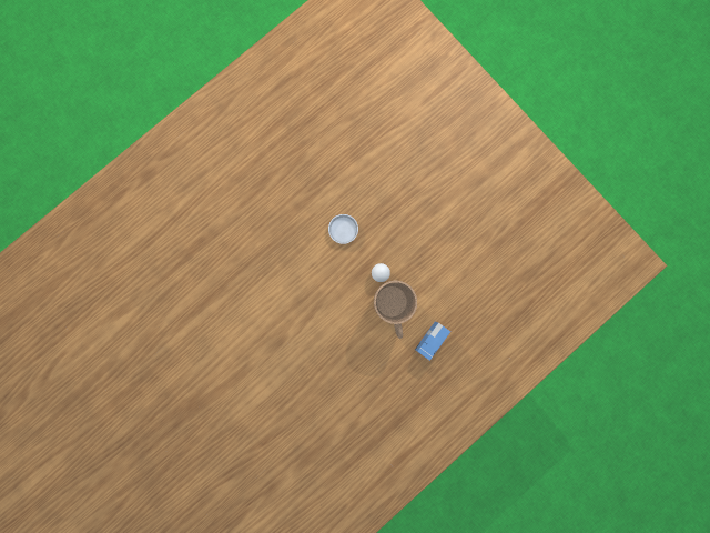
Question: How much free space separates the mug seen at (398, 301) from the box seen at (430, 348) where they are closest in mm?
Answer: 45

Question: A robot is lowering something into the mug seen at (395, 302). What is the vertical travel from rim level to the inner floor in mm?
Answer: 89

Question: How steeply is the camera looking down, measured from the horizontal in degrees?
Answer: 86

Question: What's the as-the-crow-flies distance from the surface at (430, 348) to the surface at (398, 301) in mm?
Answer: 118

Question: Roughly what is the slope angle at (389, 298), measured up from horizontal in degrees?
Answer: 0

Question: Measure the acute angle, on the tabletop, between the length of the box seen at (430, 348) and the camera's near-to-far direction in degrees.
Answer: 35

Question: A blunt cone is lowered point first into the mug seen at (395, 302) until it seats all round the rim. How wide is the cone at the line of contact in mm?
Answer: 77

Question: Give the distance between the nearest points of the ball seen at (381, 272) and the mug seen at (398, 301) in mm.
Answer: 8

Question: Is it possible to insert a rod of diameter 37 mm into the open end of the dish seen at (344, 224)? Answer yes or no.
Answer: Yes

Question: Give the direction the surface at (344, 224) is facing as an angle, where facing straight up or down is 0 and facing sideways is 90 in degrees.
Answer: 1

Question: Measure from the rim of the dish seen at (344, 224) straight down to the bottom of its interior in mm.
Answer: 10

